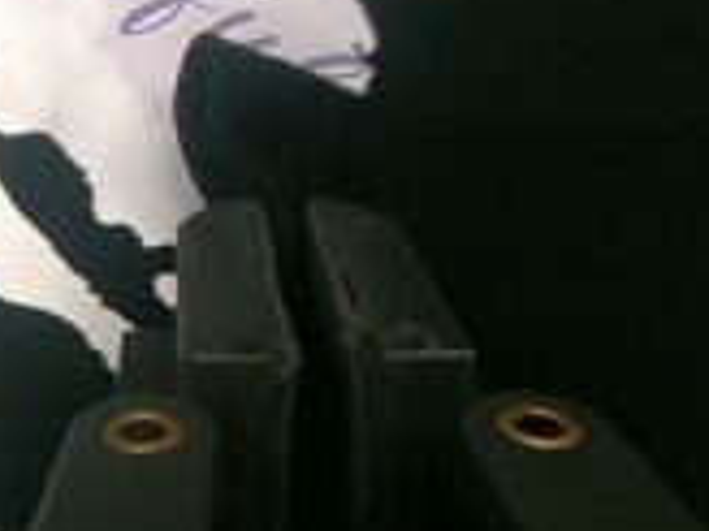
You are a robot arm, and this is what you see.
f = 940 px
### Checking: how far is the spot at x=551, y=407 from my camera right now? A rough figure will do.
About 3 inches

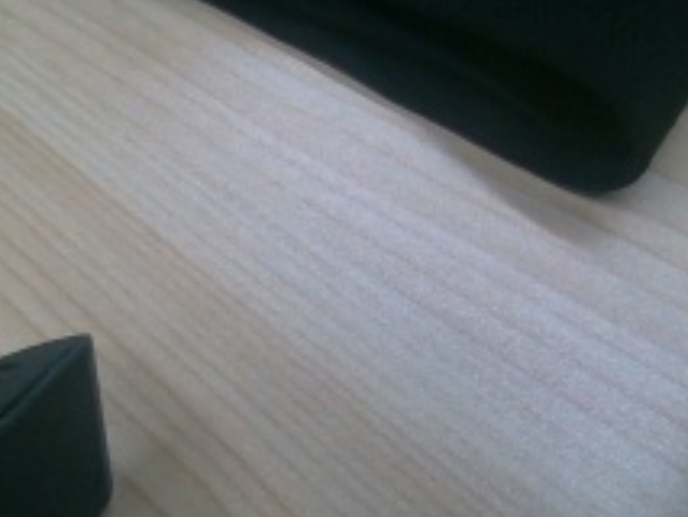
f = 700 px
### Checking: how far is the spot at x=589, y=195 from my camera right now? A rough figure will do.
About 6 inches

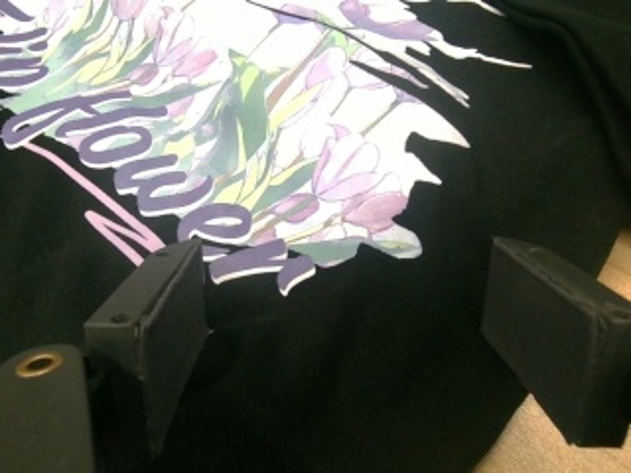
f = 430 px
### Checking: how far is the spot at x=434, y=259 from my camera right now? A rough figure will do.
About 5 inches

